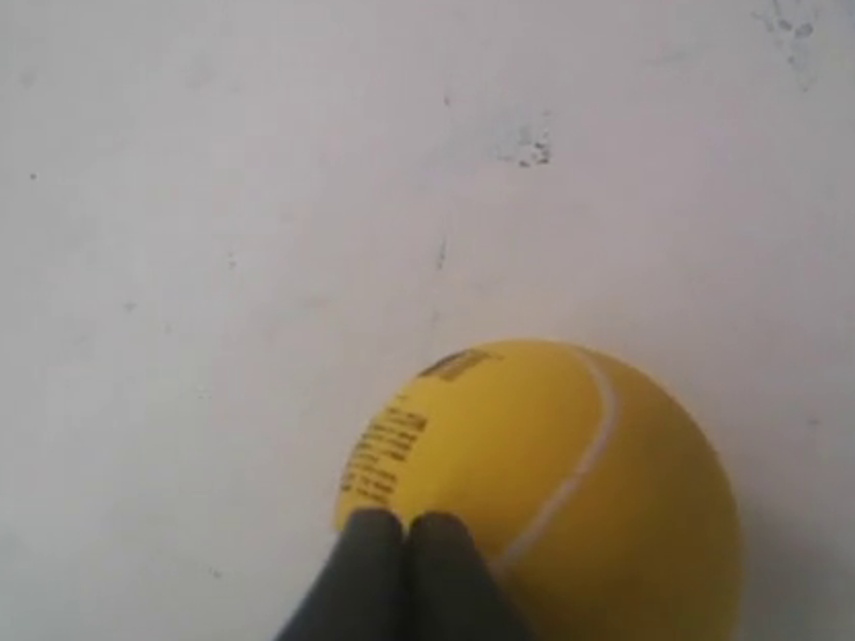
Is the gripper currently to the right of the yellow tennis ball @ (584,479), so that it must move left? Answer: No
